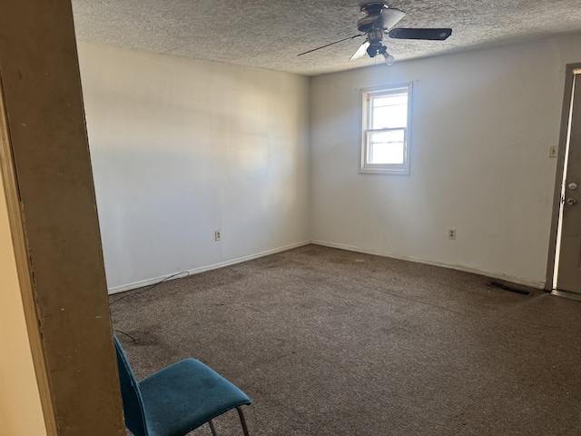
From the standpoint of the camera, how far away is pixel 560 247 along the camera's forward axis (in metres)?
3.66

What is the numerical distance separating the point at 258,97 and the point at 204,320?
2893mm

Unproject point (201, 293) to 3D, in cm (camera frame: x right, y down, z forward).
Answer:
(-88, 75, 377)

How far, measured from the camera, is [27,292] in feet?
2.31

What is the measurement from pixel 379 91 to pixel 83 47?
3.27 m

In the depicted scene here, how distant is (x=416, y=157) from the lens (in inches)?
179

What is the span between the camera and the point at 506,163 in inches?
153

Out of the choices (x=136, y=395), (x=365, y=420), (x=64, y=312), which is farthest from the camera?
(x=365, y=420)

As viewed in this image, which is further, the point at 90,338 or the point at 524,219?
the point at 524,219

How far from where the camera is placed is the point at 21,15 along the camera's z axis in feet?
1.99

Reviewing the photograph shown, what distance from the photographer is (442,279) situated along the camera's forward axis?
4086 mm

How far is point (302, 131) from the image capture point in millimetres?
5453

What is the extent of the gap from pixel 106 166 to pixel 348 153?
300 cm

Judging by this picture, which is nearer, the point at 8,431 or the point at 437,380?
the point at 8,431

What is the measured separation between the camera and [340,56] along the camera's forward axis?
13.6 feet

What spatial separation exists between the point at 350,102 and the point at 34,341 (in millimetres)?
4842

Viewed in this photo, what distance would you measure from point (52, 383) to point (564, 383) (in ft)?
8.75

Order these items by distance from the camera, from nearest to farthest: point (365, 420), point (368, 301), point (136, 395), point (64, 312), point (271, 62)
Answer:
point (64, 312)
point (136, 395)
point (365, 420)
point (368, 301)
point (271, 62)

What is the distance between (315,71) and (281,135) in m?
0.94

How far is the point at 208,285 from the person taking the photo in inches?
158

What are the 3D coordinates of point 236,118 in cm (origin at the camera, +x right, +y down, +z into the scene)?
(-65, -120, 459)

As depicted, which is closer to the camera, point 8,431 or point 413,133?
point 8,431

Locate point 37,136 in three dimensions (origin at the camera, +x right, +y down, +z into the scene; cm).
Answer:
(-43, -14, 65)
